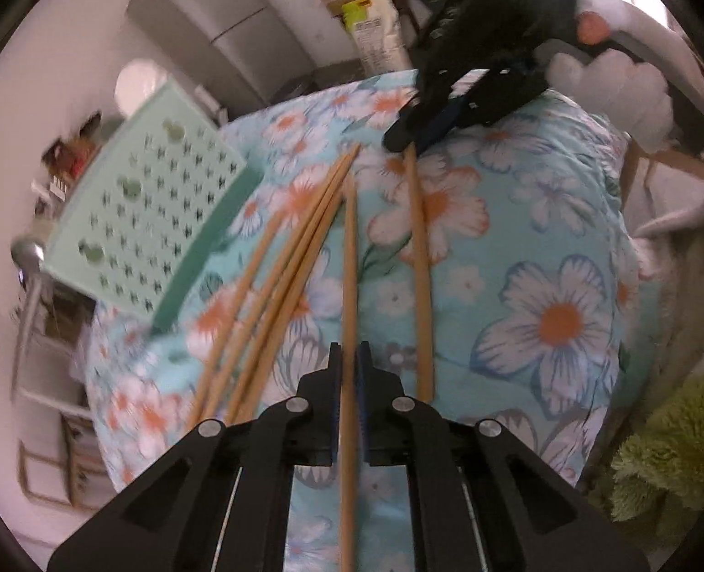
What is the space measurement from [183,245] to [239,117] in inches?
87.27

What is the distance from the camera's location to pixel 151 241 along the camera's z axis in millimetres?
188

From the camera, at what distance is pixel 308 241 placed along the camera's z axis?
0.17 meters

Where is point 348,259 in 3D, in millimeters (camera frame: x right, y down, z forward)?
(-2, -14, 150)

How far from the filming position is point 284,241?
18.5cm

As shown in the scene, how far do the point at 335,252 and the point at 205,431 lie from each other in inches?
4.64

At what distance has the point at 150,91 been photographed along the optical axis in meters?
0.14

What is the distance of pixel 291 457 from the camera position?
0.06m

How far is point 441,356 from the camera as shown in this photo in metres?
0.11

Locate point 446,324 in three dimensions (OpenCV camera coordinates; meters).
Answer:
(0.041, 0.017, 0.115)

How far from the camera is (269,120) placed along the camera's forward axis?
30.3 centimetres

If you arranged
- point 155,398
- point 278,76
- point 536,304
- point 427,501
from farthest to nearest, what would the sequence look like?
point 278,76, point 155,398, point 536,304, point 427,501

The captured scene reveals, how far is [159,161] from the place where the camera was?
17.1cm

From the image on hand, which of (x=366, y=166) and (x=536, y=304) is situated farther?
(x=366, y=166)

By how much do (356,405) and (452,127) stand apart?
181 millimetres

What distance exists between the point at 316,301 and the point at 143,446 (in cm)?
19.9

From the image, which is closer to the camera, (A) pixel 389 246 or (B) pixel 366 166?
(A) pixel 389 246
